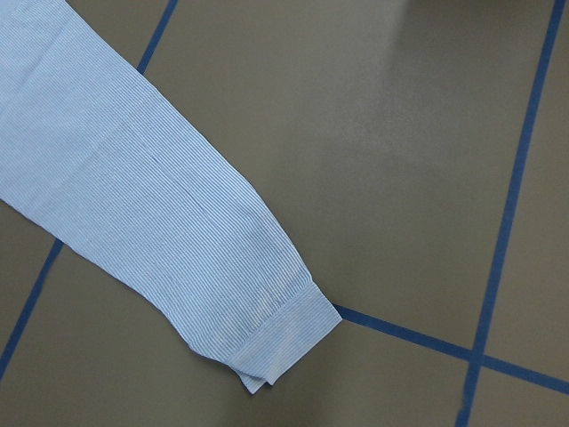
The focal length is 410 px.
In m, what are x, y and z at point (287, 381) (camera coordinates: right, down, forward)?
(0.002, 0.148, 0.361)

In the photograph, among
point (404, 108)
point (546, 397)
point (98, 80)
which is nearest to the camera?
point (546, 397)

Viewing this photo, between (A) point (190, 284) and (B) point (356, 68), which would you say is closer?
(A) point (190, 284)

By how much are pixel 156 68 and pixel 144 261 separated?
0.681 ft

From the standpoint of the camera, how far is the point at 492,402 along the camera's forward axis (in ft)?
1.136

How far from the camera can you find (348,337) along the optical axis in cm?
36.6

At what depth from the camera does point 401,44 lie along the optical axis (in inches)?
17.00

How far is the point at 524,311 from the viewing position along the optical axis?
1.186ft

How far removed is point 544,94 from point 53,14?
53.7 cm

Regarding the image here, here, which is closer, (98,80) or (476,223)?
(476,223)

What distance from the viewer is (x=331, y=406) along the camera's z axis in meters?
0.353

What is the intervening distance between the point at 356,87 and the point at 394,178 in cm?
10.4

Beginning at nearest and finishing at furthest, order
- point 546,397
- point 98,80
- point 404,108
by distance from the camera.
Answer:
point 546,397 → point 404,108 → point 98,80

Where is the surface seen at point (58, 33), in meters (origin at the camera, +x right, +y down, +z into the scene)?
(-0.256, -0.201, 0.460)

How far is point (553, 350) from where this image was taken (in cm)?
35.3

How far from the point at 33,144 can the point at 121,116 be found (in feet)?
0.317

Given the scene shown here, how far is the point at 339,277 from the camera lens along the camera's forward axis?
1.242 feet

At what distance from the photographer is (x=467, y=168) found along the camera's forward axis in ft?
1.296

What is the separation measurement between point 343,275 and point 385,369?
3.47 inches

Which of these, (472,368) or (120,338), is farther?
(120,338)

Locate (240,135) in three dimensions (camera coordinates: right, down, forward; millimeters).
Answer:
(-46, -78, 418)

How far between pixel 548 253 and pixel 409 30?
0.856 ft

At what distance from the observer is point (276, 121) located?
16.51 inches
